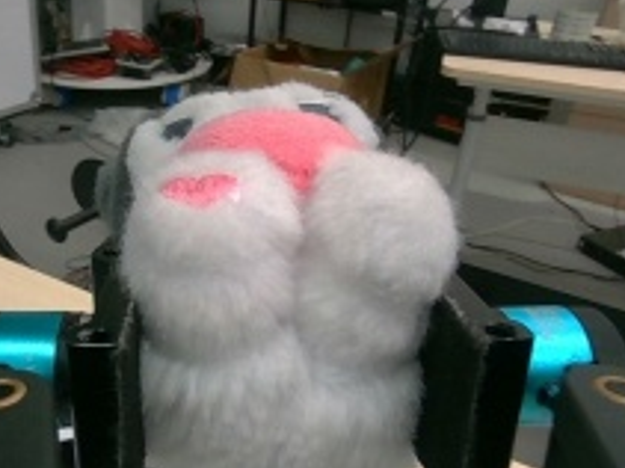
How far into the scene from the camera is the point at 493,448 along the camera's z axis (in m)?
0.08

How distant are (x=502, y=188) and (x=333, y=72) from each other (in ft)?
2.43

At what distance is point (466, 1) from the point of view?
8.720 ft

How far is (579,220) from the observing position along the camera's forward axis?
2.30 meters

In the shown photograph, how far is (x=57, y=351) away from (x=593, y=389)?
0.06 meters

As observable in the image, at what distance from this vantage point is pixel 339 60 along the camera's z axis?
2660 millimetres

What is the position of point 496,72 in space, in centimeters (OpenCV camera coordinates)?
(32.4, -29.2, 125.1)

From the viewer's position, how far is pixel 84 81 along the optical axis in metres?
2.61

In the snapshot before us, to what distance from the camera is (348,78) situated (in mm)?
2413

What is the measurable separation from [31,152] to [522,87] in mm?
1765

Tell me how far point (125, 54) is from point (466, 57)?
188.6 cm

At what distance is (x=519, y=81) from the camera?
124.0 centimetres

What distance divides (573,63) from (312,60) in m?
1.52

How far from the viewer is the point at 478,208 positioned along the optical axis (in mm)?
2292

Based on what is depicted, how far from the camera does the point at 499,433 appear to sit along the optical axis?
0.08 m

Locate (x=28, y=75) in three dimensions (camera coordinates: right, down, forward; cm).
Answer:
(-111.1, -62.6, 239.8)

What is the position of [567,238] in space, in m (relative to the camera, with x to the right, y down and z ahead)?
(0.779, 0.017, 2.172)

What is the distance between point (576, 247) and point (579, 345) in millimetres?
2175
